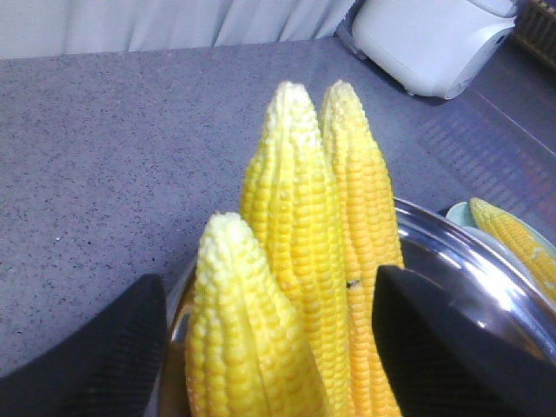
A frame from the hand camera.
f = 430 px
Depth-wise, of the spot at pixel [255, 283] and the spot at pixel [204, 210], the nearer is the spot at pixel [255, 283].
In this image, the depth of the spot at pixel [49, 64] is roughly 16.6 inches.
Measured from the camera, the closer of the spot at pixel [274, 314] and the spot at pixel [436, 23] is the spot at pixel [274, 314].
The distance separating the spot at pixel [436, 23] and the spot at pixel [452, 184] is roughly 9.4 inches.
Looking at the spot at pixel [452, 184] and the spot at pixel [185, 77], the one further back is the spot at pixel [452, 184].
The distance of the spot at pixel [255, 283] from the spot at pixel [274, 314] is about 0.5 inches.
